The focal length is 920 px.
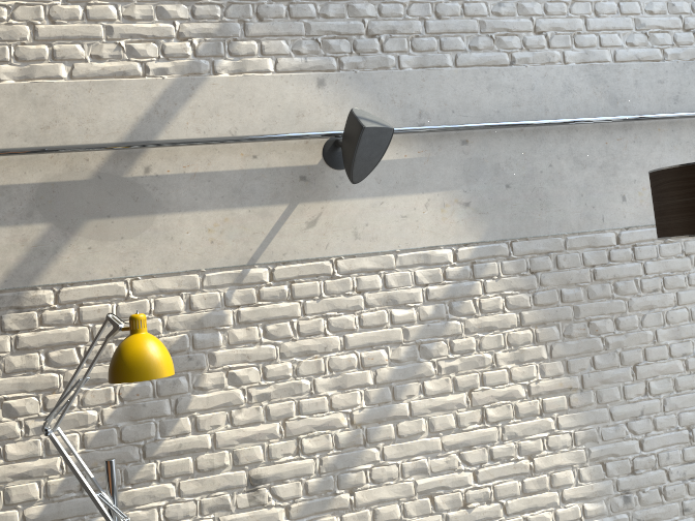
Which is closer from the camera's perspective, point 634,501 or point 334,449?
point 334,449

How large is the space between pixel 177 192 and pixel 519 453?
183 centimetres

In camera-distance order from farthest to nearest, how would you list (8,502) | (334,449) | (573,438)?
(573,438) > (334,449) > (8,502)

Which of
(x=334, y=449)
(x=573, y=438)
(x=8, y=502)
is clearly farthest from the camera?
(x=573, y=438)

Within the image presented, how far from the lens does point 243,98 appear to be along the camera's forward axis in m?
3.74

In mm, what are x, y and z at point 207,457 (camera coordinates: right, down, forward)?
(-536, 750, 3673)

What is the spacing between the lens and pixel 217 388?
3693mm

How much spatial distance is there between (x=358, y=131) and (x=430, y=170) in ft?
1.77

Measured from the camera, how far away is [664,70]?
14.1 ft

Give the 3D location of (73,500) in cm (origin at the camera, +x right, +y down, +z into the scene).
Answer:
(-100, 87, 354)

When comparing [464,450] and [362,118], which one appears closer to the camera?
[362,118]

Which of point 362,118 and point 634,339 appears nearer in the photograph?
point 362,118

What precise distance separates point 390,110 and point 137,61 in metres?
1.07

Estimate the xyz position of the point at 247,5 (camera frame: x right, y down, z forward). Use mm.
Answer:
(-419, -1062, 3754)

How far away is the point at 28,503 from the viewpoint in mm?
3504

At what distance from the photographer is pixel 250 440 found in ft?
12.2

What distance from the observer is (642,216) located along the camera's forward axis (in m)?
4.22

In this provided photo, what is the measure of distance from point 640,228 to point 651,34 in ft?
3.12

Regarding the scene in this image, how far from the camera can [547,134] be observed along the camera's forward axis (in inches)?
162

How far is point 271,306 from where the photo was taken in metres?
3.75

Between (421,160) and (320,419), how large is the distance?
1155 millimetres

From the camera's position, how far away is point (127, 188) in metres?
3.61

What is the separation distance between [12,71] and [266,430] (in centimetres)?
170
